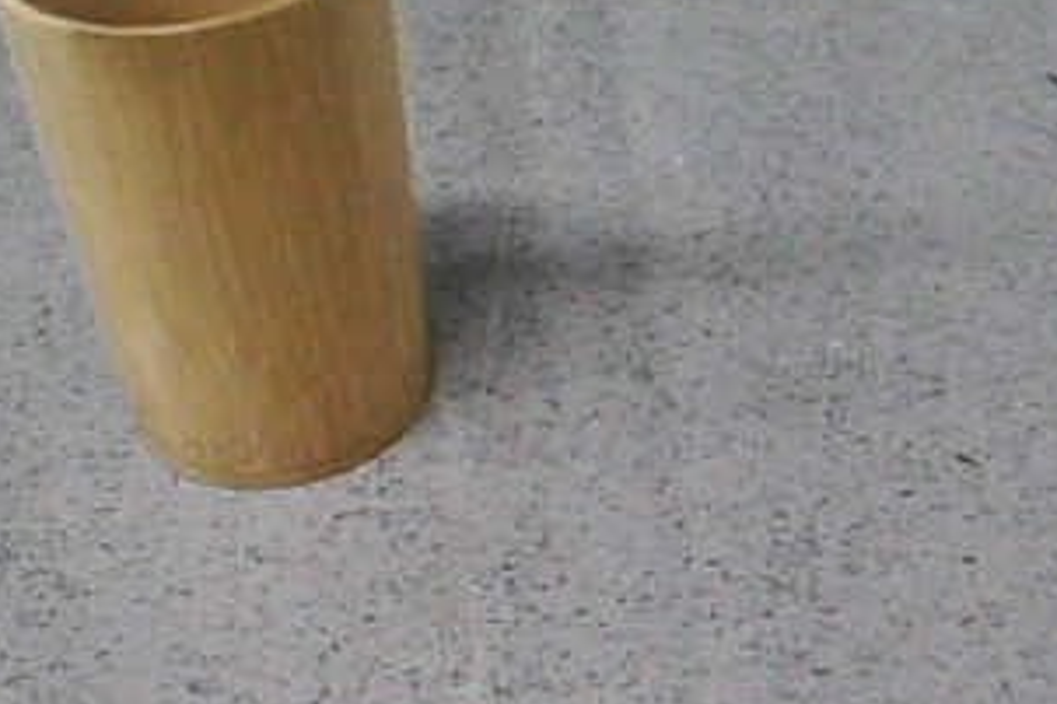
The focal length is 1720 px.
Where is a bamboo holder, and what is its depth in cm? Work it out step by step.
Position in the image: (211, 96)
Edges: (67, 219), (400, 111)
Apparent size = √((400 − 67)² + (219 − 111)²) = 350 px
True size ≈ 7.7 cm
Distance from the camera = focal length × true size / apparent size = 1720 × 7.7 / 350 = 37.8 cm
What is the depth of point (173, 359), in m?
0.401
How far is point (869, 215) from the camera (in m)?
0.498
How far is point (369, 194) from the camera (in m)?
0.382
